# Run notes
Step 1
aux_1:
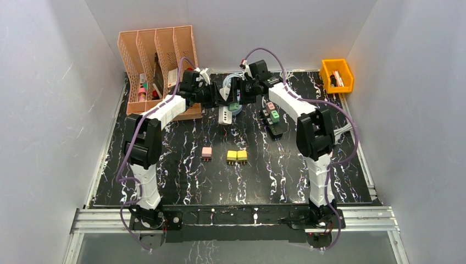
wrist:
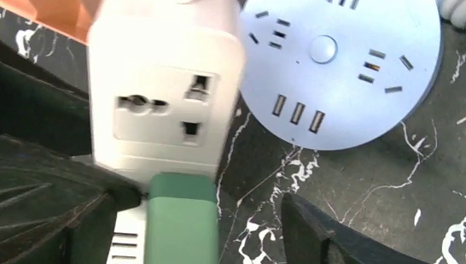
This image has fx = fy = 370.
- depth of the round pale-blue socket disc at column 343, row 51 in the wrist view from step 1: 195 millimetres
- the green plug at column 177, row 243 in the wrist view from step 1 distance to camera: 122 millimetres
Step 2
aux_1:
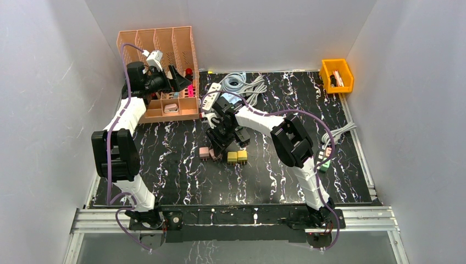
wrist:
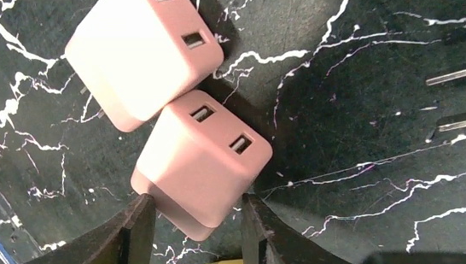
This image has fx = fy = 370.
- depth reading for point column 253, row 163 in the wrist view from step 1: 261 millimetres
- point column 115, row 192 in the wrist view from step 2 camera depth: 204 millimetres
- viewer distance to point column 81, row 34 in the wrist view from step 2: 128 millimetres
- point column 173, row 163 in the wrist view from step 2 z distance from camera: 131 millimetres
